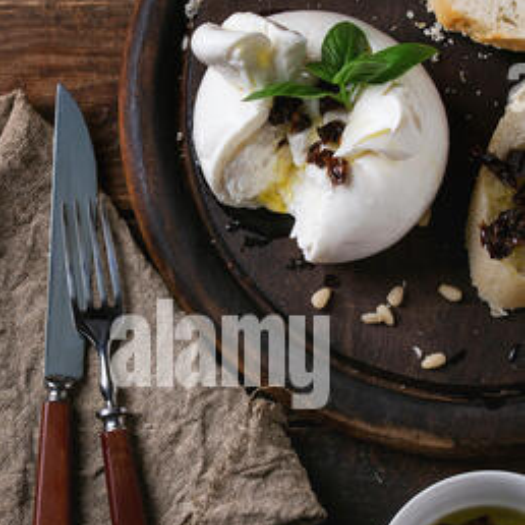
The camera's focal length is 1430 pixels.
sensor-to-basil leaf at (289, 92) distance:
526 millimeters.
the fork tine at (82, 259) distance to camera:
568 millimeters.
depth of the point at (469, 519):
552 millimeters.
